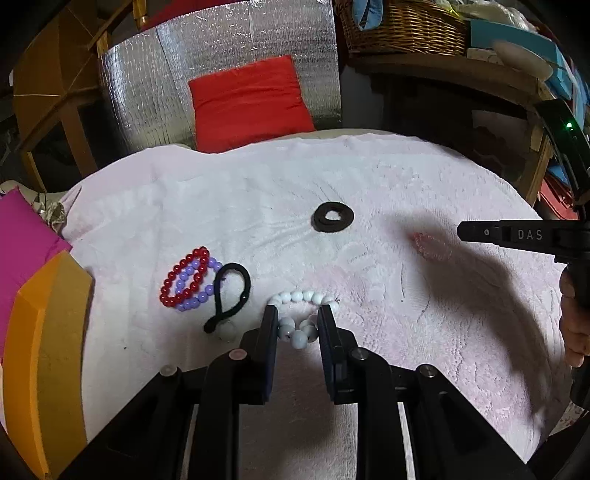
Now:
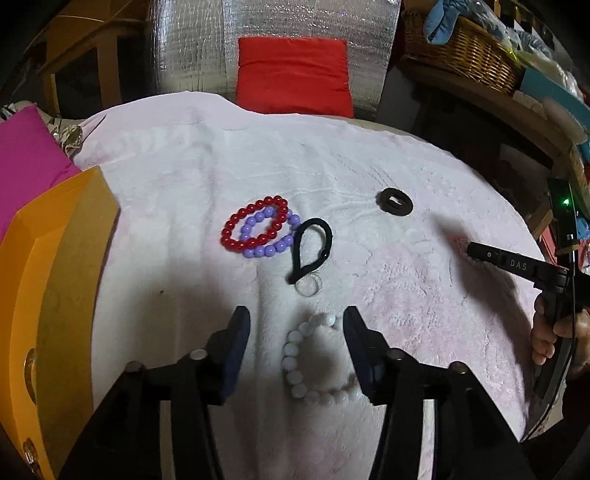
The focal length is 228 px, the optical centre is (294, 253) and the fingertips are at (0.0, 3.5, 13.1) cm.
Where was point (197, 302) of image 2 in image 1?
[147, 355]
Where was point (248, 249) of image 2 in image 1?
[178, 304]
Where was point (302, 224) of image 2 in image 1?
[218, 272]
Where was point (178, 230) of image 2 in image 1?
[134, 293]
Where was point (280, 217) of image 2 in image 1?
[200, 268]
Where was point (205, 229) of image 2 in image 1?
[151, 288]
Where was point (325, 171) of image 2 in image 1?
[261, 202]
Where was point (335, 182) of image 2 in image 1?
[269, 213]
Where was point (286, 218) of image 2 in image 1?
[208, 268]
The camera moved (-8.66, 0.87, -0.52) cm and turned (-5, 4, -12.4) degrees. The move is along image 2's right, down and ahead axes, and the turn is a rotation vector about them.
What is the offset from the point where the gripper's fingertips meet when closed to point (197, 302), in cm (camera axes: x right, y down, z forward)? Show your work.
Match in image 1: (147, 355)
Lens distortion: too large to triangulate
Depth by eye ≈ 15.9 cm
Right of the camera ≈ -7.3 cm
Down from the camera ≈ 3.7 cm
From the fingertips = (right, down, depth) - fingertips = (-7.3, 3.7, 15.9) - (0.0, 3.5, 13.1) = (-7.3, 0.2, 2.8) cm
Would the fingertips close on that exact spot? no
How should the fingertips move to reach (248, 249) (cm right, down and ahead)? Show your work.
Match in image 1: (178, 304)
Lens distortion: too large to triangulate
Depth by eye ≈ 18.7 cm
Right of the camera = (x - centre x) × depth / focal length = (248 - 294) × 18.7 / 228 = -3.8 cm
Down from the camera = (y - centre y) × depth / focal length = (249 - 253) × 18.7 / 228 = -0.3 cm
From the fingertips = (right, down, depth) - fingertips = (-3.8, -0.3, 18.7) - (0.0, 3.5, 13.1) = (-3.8, -3.8, 5.6) cm
Would the fingertips close on that exact spot? no
